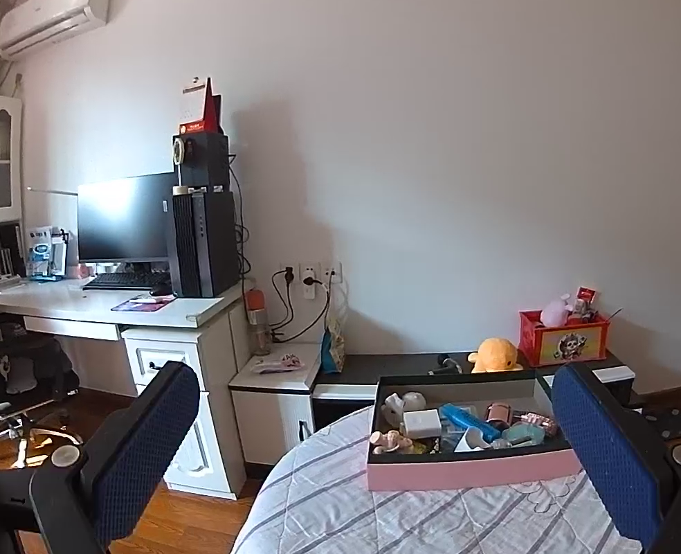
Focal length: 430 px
The distance from the camera to the spot at pixel (286, 287) is 1.7 metres.
Along the camera's viewing axis, the spot at pixel (97, 170) is 1.8 metres out.
Out of the spot at pixel (459, 276) and the spot at pixel (365, 502), closest to the camera is the spot at pixel (365, 502).
The spot at pixel (229, 45) sits 1.6 metres from the camera.
The actual distance between the spot at pixel (286, 287) and the spot at pixel (365, 502) is close to 1.3 metres.
Seen from the camera, the spot at pixel (270, 428) lies at a depth of 1.5 metres.
The estimated depth of the spot at pixel (53, 342) from the camera is 1.6 metres.
The actual distance between the spot at pixel (270, 428) and the spot at pixel (53, 342) is close to 1.1 metres.
